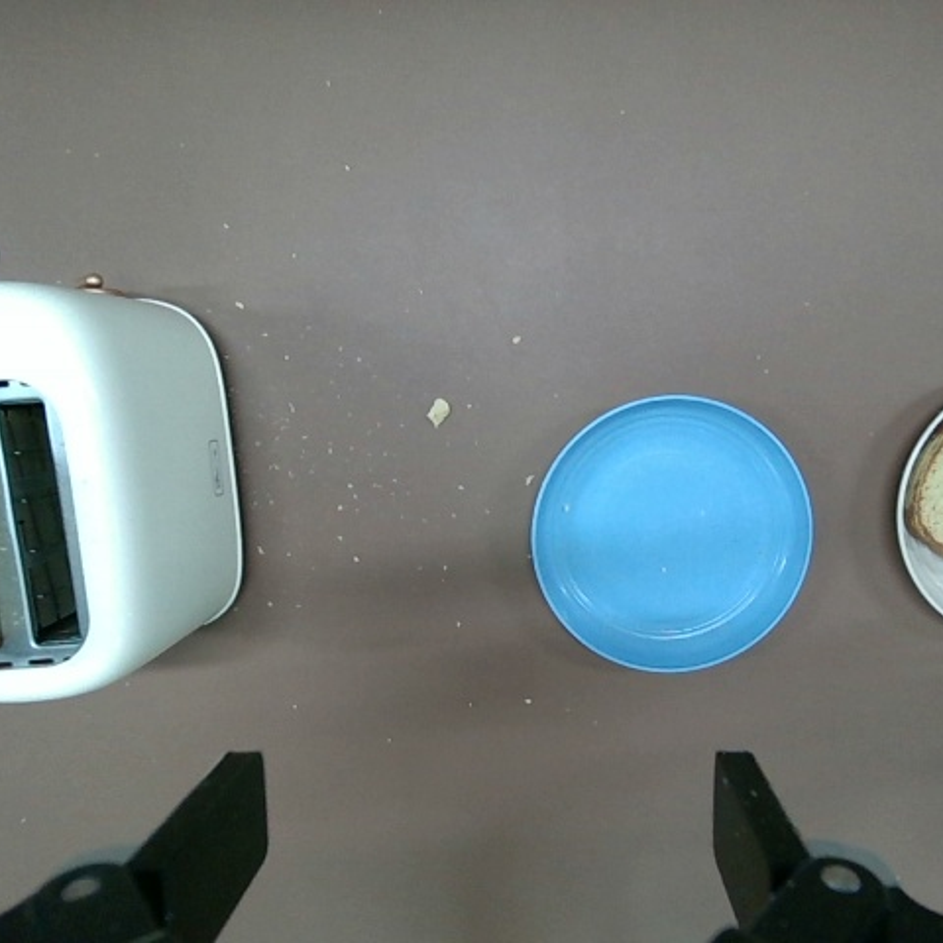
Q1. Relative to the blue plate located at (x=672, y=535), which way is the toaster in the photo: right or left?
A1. left

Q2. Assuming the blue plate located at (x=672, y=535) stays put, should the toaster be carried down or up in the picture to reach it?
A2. down

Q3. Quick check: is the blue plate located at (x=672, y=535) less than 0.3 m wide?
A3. yep

